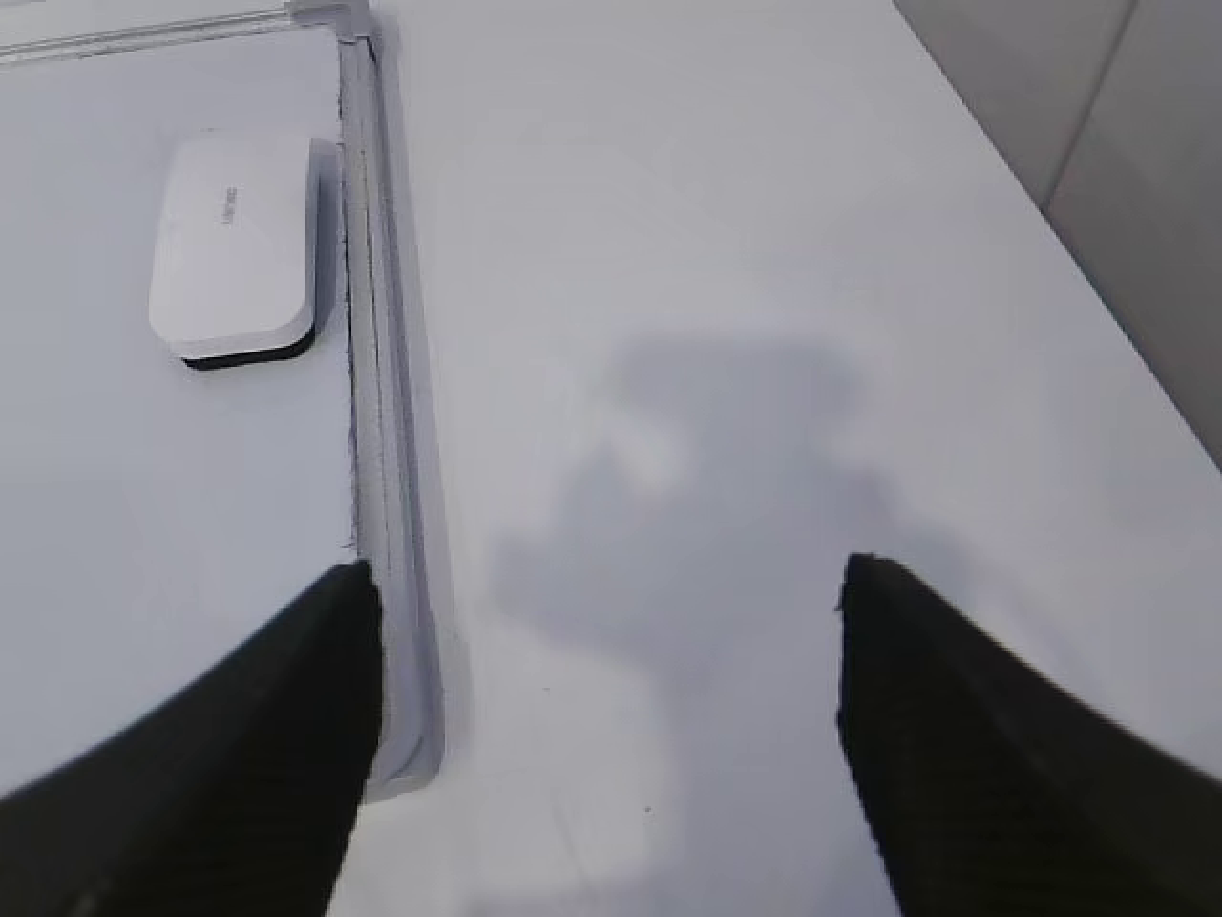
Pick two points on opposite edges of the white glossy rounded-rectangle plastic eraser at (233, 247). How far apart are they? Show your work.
Actual size ≈ 6.5 cm
Edges: (156, 246), (313, 250)
Size in pixels = √((313 - 156)² + (250 - 246)²) = 157 px
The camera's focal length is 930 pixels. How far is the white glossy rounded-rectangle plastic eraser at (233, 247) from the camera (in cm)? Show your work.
Distance from the camera = focal length · actual size / size in pixels = 930 · 6.5 / 157 = 38.5 cm
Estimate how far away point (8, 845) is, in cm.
6.4
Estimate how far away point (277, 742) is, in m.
0.09
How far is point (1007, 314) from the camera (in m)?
0.41
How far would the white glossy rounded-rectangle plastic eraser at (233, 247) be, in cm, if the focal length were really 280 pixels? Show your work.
Distance from the camera = focal length · actual size / size in pixels = 280 · 6.5 / 157 = 11.6 cm
